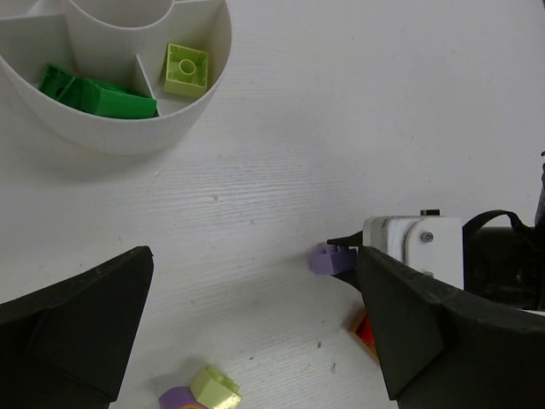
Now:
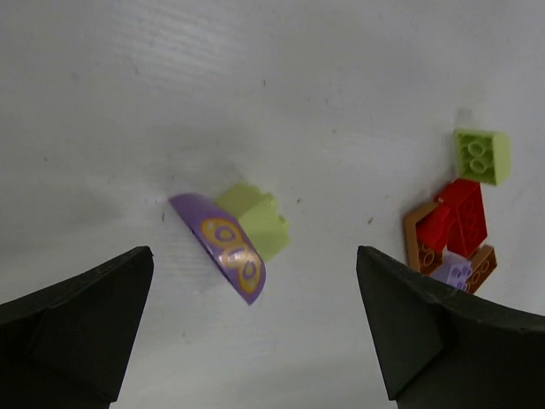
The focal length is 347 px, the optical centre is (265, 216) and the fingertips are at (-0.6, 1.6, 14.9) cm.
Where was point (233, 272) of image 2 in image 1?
out of view
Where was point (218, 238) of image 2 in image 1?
out of view
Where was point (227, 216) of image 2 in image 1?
[190, 400]
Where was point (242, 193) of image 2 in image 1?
[202, 375]
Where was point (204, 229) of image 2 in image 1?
out of view
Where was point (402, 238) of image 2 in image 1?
[357, 344]
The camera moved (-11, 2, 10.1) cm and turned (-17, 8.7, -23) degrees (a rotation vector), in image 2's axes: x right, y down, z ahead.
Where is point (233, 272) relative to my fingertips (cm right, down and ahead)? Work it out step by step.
Match in image 1: out of view, so can't triangulate
Depth by eye ≈ 17.0 cm
Right of the camera = (x − centre x) × depth / focal length = (233 − 265) × 17.0 / 347 = -1.6 cm
Down from the camera = (y − centre y) × depth / focal length = (272 − 216) × 17.0 / 347 = 2.7 cm
Offset = (right, down, depth) − fingertips = (-1.6, 2.7, 17.0) − (-0.6, 1.6, 14.9) = (-1.0, 1.1, 2.1) cm
If I closed now, would that point be between the fingertips? no
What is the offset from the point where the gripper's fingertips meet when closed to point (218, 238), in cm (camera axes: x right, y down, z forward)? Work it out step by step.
Match in image 1: out of view, so can't triangulate
Depth by eye ≈ 16.1 cm
Right of the camera = (x − centre x) × depth / focal length = (218 − 265) × 16.1 / 347 = -2.2 cm
Down from the camera = (y − centre y) × depth / focal length = (238 − 216) × 16.1 / 347 = 1.0 cm
Offset = (right, down, depth) − fingertips = (-2.2, 1.0, 16.1) − (-0.6, 1.6, 14.9) = (-1.6, -0.6, 1.2) cm
If I closed now, would that point be between the fingertips? maybe
